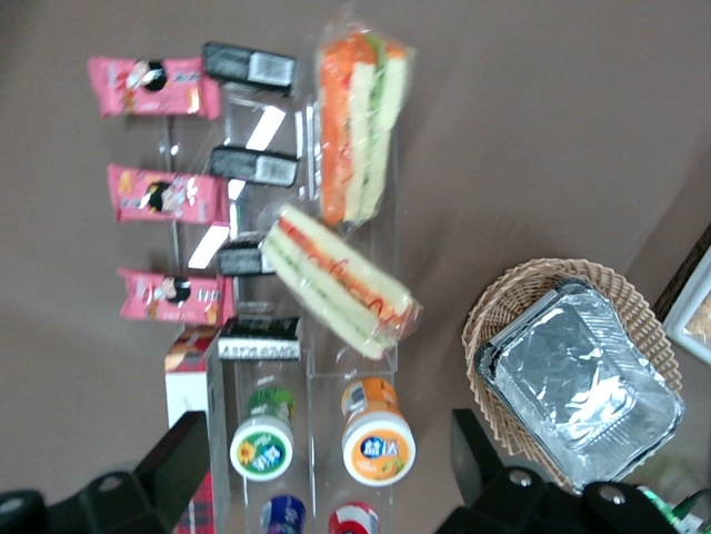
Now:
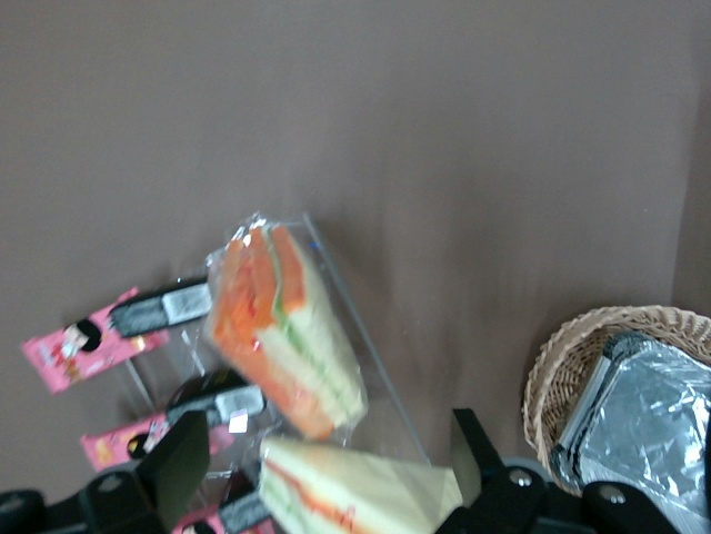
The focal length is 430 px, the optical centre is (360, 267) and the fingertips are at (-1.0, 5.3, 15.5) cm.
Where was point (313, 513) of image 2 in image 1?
[310, 260]
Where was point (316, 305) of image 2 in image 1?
[407, 68]
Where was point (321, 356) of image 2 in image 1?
[384, 122]
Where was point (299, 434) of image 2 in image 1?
[315, 210]
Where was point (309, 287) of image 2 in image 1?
[408, 51]
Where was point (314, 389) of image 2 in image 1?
[356, 160]
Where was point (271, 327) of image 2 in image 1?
[370, 65]
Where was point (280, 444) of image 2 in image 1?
[298, 210]
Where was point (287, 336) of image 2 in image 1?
[376, 81]
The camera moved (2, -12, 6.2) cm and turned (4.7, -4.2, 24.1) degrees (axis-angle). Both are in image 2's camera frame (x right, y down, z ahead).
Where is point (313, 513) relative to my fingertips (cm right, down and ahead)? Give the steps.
In image 1: (310, 260)
Lens distortion: small
Without the rotation = (310, 260) rotated by (-4.7, 4.2, -24.1) degrees = (350, 309)
Parallax in y = 309 - 513 = -204 px
Pixels from centre = 309 - 267 = 42 px
Depth = (focal length * move down - pixels from centre * move ahead) / parallax = (430 * (-12) - 42 * 6.2) / (-204) = (-5160 - 260.4) / (-204) = -5420.4 / (-204) = 26.6 cm
Right of the camera ~ -2.9 cm
Down from the camera ~ 15.4 cm
Offset = (right, down, depth) - fingertips = (-2.9, 15.4, 26.6) - (-1.0, 5.3, 15.5) = (-1.9, 10.1, 11.1) cm
Between the fingers? no
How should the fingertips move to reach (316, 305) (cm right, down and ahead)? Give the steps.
In image 1: (407, 68)
Lens distortion: small
Without the rotation = (407, 68) rotated by (-4.7, 4.2, -24.1) degrees = (360, 100)
Parallax in y = 100 - 305 = -205 px
Pixels from centre = 100 - 267 = -167 px
Depth = (focal length * move down - pixels from centre * move ahead) / parallax = (430 * (-12) - (-167) * 6.2) / (-205) = (-5160 - (-1035.4)) / (-205) = -4124.6 / (-205) = 20.1 cm
Right of the camera = (x - centre x) * depth / focal length = (316 - 360) * 20.1 / 430 = -2.1 cm
Down from the camera = (y - centre y) * depth / focal length = (305 - 267) * 20.1 / 430 = 1.8 cm
Offset = (right, down, depth) - fingertips = (-2.1, 1.8, 20.1) - (-1.0, 5.3, 15.5) = (-1.1, -3.5, 4.6) cm
Between the fingers? no
